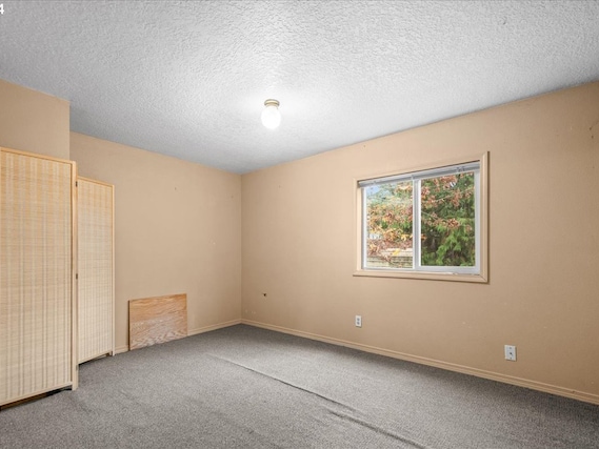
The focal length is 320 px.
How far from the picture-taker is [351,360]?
3.31 meters

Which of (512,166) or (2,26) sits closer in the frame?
(2,26)

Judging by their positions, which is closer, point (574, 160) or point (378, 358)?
point (574, 160)

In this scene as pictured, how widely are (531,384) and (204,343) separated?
325 cm

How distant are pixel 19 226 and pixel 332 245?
2.96m

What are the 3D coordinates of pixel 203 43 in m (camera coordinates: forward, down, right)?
(1.90, -1.07, -0.57)

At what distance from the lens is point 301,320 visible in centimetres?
427

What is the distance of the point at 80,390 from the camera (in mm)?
2537

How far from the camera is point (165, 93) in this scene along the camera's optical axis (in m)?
2.51

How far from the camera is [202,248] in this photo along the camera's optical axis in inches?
180

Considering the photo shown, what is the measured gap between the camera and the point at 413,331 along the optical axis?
3.27 m

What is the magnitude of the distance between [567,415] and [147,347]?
3.87m

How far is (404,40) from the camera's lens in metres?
1.91

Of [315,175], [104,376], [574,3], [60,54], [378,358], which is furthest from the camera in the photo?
[315,175]

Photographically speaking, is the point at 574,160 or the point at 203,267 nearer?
the point at 574,160

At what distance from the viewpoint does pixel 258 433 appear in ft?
6.54

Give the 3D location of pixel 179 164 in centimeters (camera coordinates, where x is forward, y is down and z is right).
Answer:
(434, -81, -162)

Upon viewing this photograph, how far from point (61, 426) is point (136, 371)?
0.93 m

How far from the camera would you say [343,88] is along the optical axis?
248 centimetres

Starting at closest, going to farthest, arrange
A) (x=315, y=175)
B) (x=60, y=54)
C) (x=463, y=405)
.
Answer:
1. (x=60, y=54)
2. (x=463, y=405)
3. (x=315, y=175)

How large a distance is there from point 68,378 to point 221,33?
2753 millimetres

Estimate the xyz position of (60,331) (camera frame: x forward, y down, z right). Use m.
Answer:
(2.44, 0.82, -1.83)

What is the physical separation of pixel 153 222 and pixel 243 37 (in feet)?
9.29
